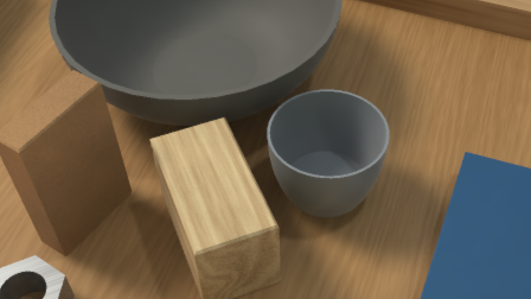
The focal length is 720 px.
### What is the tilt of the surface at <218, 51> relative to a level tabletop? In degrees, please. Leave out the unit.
0

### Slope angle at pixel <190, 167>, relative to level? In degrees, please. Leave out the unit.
0

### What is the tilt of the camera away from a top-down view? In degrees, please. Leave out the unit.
42

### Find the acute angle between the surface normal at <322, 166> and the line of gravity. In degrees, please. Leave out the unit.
0

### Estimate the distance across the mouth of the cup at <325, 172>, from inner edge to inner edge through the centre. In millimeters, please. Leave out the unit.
53

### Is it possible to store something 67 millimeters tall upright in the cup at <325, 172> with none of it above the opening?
Nope

